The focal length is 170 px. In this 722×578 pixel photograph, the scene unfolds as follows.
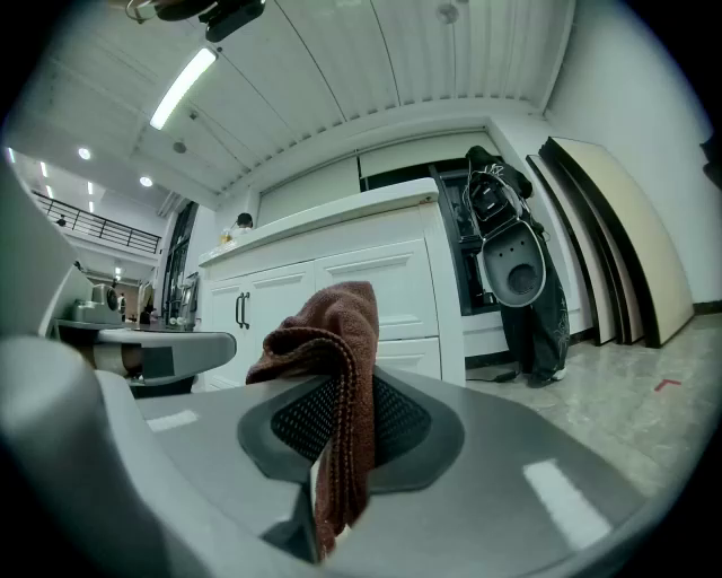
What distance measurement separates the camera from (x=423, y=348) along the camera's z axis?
1.115ft

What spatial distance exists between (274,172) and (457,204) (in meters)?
2.749

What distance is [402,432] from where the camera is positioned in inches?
2.59

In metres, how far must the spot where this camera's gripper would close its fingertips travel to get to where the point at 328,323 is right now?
0.032

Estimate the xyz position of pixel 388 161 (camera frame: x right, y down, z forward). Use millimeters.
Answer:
(354, -1505, 1832)

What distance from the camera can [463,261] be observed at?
143.9 cm

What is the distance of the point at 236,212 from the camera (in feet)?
8.240

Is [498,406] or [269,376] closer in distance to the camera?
[498,406]

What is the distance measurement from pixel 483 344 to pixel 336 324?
1.488 m

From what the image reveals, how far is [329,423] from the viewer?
8.2 centimetres

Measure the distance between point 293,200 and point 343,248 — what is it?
92.33 inches

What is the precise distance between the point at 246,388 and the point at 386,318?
13.29 inches

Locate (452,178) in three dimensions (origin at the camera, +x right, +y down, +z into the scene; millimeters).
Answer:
(1025, -1154, 1568)

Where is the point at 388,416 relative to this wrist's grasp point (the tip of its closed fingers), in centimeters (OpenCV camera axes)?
(2.2, 1.9, -2.9)

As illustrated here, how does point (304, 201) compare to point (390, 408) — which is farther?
point (304, 201)

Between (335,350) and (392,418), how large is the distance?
0.156 feet

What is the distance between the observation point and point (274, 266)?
50.2 cm

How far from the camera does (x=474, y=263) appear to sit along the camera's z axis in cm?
139.8

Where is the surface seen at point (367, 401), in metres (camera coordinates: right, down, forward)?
(0.004, 0.070, 0.089)

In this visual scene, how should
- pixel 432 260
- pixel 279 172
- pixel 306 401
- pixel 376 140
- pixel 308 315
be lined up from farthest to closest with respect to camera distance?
pixel 279 172
pixel 376 140
pixel 432 260
pixel 308 315
pixel 306 401

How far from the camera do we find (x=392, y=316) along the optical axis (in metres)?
0.376

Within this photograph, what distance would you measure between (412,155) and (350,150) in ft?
2.820

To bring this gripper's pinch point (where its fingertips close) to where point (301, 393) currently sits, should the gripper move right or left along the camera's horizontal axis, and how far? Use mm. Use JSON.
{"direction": "left", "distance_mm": 20}

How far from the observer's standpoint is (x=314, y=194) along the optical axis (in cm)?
214.7

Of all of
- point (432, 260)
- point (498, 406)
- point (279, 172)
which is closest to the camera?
point (498, 406)

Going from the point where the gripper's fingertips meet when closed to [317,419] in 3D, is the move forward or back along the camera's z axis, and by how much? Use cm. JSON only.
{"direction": "back", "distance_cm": 3.2}
